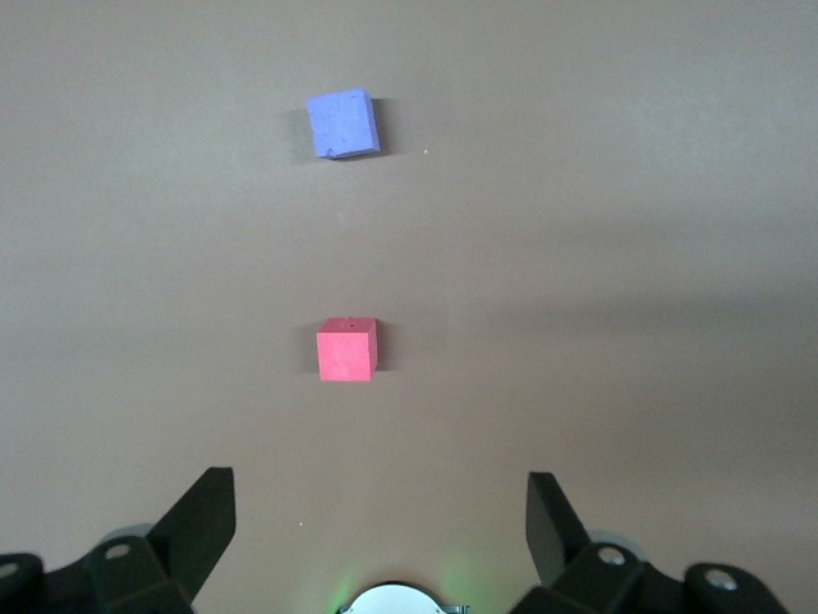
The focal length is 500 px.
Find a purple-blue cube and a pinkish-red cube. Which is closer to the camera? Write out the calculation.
Purple-blue cube: pixel (341, 115), depth ≈ 50.2 cm
Pinkish-red cube: pixel (348, 339), depth ≈ 56.5 cm
Comparison: 50.2 < 56.5
Answer: purple-blue cube
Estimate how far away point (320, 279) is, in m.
0.608
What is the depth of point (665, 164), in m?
0.551
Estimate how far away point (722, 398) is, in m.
0.616
